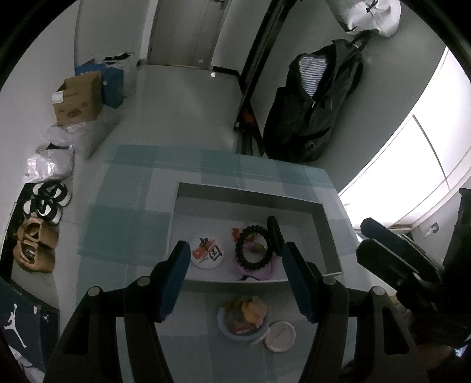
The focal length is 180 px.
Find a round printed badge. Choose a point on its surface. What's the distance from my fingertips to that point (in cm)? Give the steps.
Where the fingertips would meet: pixel (234, 248), depth ≈ 13.1 cm
Round printed badge: pixel (205, 252), depth ≈ 19.2 cm
Forward = object depth - fingertip depth = 19.2 - 13.1 = 6.1 cm
Right of the fingertips ≈ -3.2 cm
Down from the fingertips ≈ 2.2 cm
Total distance = √(forward² + right² + down²) = √(6.1² + (-3.2)² + 2.2²) = 7.2 cm
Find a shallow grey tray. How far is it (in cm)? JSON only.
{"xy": [250, 195], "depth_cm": 19.6}
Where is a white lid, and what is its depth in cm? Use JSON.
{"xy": [279, 335], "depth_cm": 15.9}
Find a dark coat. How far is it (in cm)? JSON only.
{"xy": [318, 103], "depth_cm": 39.5}
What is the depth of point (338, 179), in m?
0.465
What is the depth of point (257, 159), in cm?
32.8
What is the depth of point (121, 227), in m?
0.181
